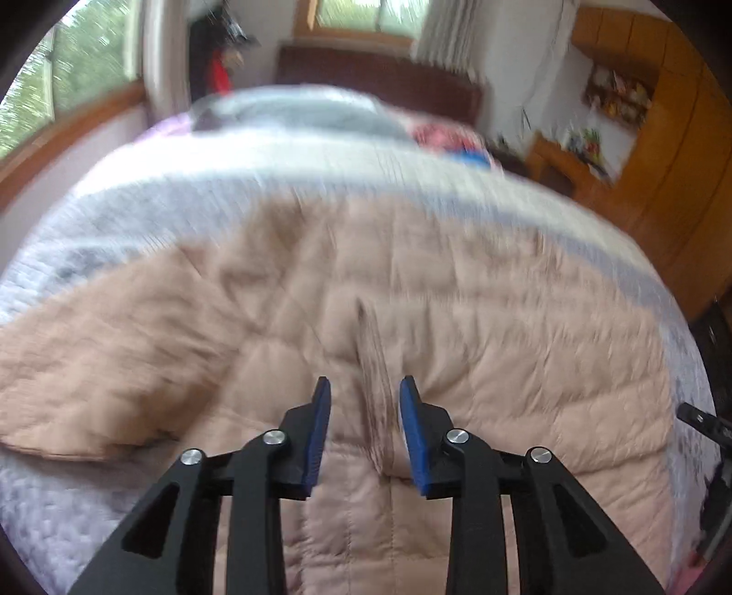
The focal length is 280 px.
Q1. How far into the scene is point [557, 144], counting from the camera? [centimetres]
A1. around 175.4 centimetres

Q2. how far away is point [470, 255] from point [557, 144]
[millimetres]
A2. around 2656 millimetres

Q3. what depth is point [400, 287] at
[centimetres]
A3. around 20.1 centimetres

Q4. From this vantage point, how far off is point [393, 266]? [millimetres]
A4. around 214 millimetres

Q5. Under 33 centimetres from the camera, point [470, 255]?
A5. yes

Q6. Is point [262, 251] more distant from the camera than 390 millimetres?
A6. no

